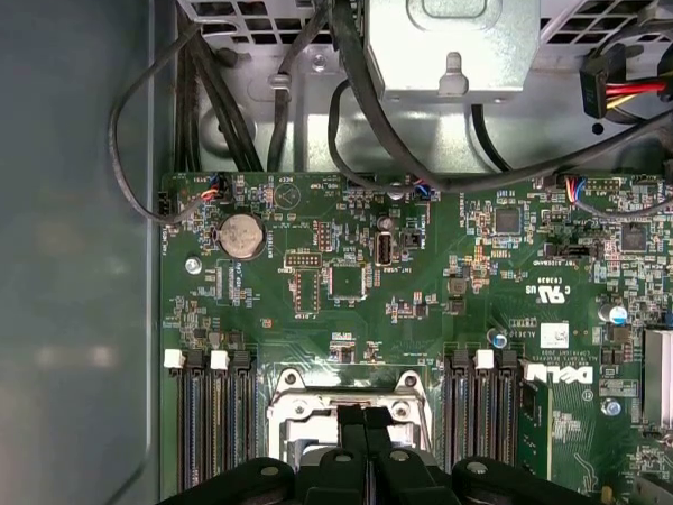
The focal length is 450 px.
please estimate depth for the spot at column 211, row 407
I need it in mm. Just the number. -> 206
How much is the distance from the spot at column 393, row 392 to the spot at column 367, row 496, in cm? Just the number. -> 9.8
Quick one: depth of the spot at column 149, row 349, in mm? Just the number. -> 204
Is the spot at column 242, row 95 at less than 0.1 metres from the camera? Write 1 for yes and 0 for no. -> 0
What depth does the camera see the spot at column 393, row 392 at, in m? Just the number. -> 0.205
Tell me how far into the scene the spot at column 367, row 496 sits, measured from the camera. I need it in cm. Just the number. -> 10.9
